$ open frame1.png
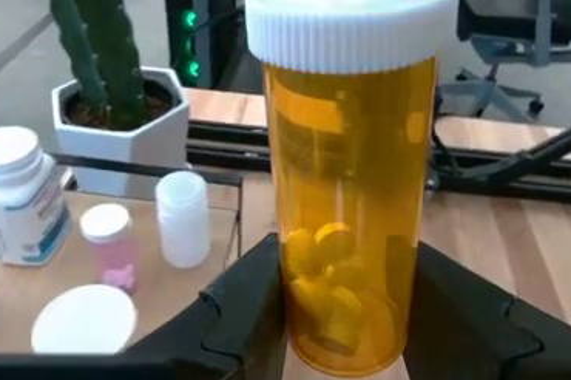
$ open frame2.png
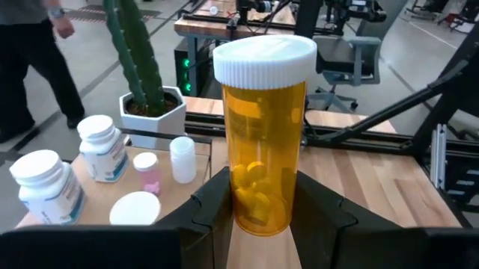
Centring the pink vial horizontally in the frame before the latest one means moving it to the right.
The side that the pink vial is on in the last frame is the left.
